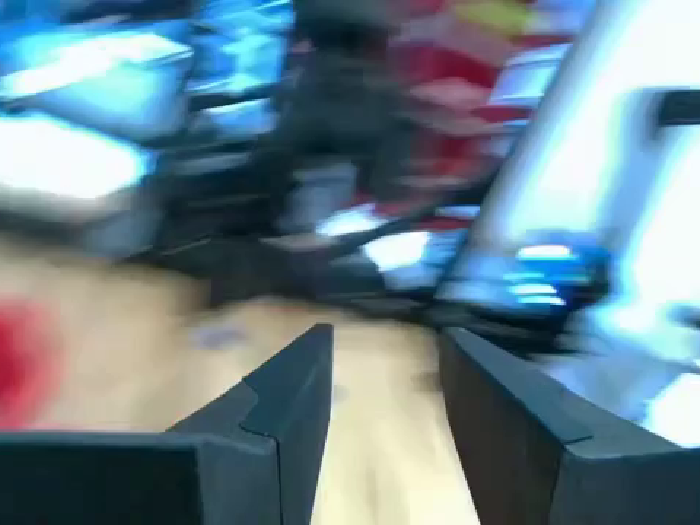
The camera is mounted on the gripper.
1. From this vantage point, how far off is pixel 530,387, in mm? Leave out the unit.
73
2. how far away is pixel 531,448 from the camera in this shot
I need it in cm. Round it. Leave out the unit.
6
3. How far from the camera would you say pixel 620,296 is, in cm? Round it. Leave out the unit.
72
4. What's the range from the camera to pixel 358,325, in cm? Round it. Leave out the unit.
66
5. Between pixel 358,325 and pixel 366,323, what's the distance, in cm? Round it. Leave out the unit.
2
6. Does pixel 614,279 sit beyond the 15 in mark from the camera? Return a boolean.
true
